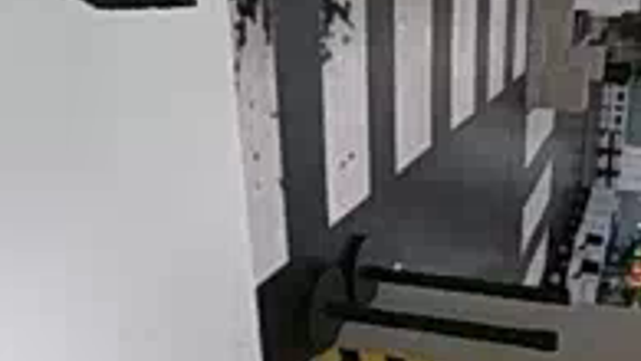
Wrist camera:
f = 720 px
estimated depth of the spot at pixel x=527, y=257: 7.37 m
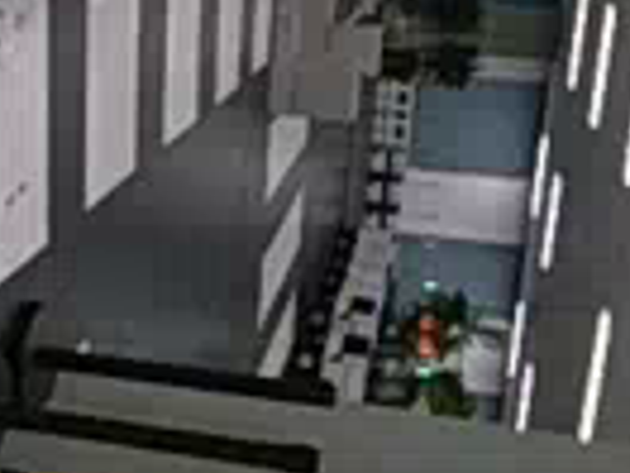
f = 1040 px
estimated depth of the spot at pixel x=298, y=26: 6.85 m
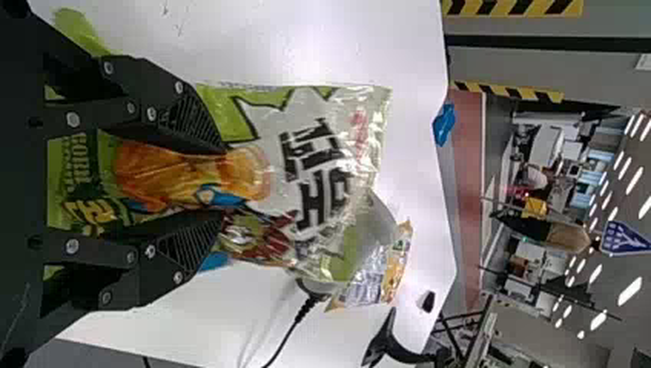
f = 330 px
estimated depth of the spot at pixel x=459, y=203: 4.40 m
